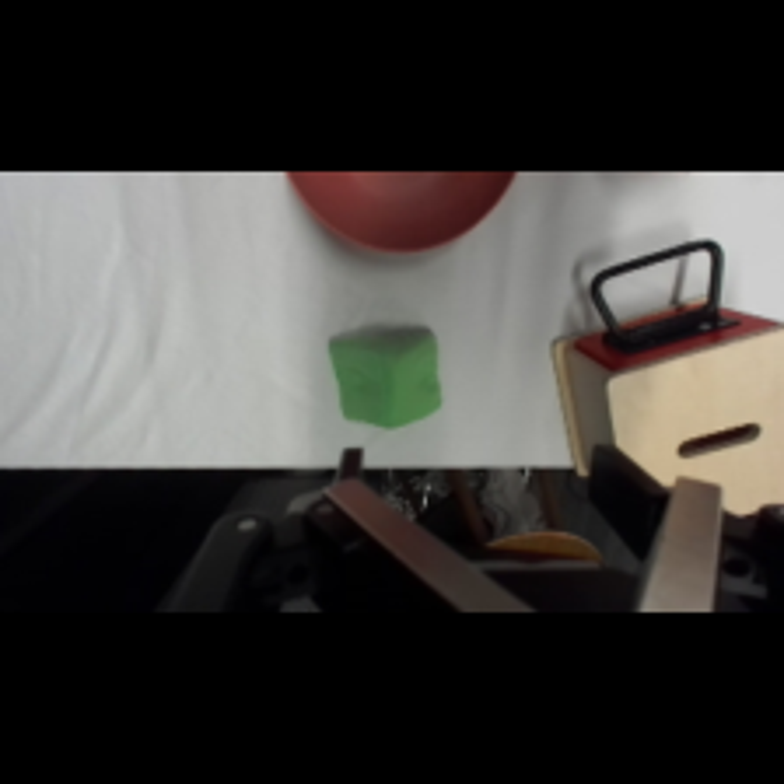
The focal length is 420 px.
To get the black handle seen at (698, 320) more centred, should the arm rotate the camera a bit right?
Answer:
yes
From the camera's angle, does the block seen at (386, 379) head right if it's pushed away from the black handle?
Answer:
no
